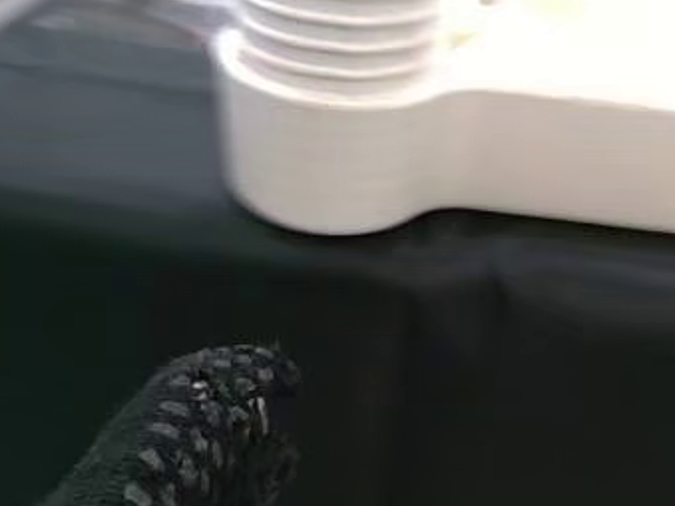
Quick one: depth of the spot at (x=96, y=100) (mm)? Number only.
262
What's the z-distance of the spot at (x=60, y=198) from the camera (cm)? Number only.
22.1
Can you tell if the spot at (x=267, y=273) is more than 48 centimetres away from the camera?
No.
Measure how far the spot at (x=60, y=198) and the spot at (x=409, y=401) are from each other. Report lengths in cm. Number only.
10.6
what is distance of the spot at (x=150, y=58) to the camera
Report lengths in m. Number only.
0.288
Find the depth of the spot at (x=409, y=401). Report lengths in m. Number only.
0.226
